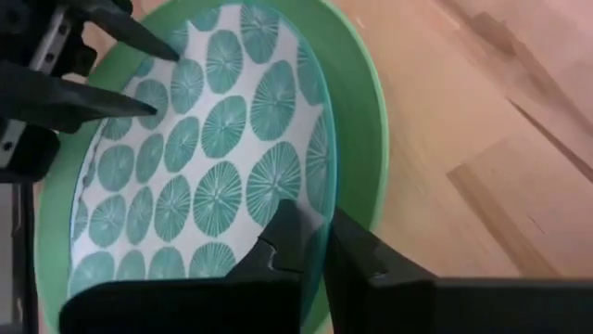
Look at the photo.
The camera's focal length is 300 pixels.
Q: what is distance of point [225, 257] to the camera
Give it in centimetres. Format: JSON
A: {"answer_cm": 13.1}
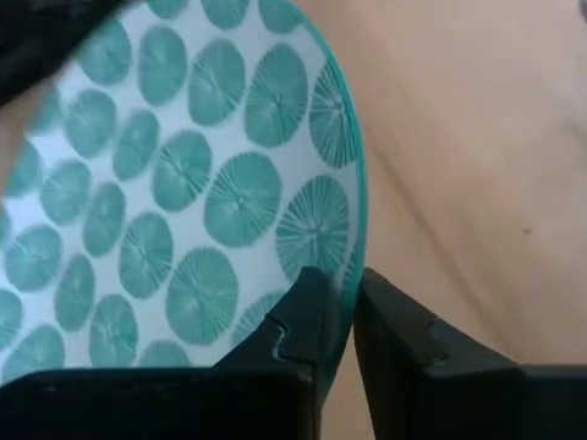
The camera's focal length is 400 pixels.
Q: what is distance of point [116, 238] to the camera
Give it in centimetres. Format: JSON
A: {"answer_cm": 18.2}
